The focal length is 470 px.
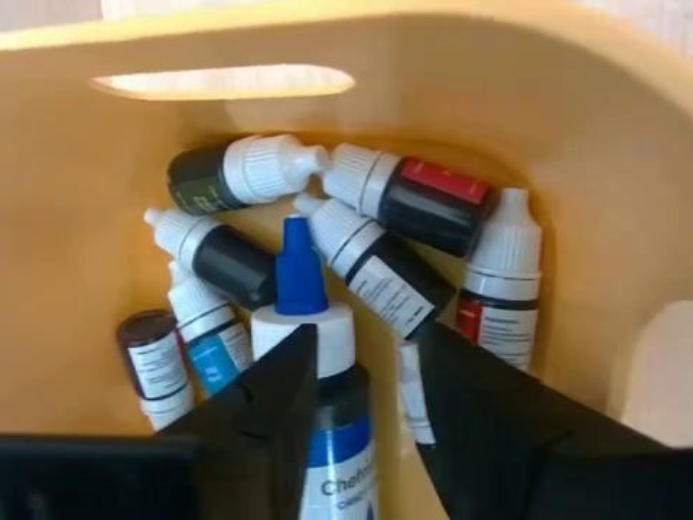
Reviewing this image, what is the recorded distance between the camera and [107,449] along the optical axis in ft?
0.112

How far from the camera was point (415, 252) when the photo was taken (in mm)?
118

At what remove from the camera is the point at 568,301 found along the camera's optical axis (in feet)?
0.341

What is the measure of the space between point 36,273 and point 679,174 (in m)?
0.139

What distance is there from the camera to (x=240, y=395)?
0.070 m

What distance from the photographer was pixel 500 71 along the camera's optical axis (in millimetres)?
65

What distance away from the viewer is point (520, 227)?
0.345 ft

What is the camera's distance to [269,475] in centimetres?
6.0

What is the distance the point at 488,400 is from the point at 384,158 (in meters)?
0.061

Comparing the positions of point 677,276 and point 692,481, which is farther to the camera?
point 677,276

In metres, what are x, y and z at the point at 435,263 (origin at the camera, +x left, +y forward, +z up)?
(-0.022, 0.120, -0.001)

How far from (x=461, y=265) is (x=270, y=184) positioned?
0.051m

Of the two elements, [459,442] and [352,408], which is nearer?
[459,442]

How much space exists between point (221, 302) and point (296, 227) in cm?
3.7

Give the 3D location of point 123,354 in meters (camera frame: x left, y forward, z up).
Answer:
(0.069, 0.140, -0.029)

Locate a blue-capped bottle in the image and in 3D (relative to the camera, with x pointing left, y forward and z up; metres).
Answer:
(331, 412), at (0.004, 0.112, -0.037)

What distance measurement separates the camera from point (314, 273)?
0.385 ft
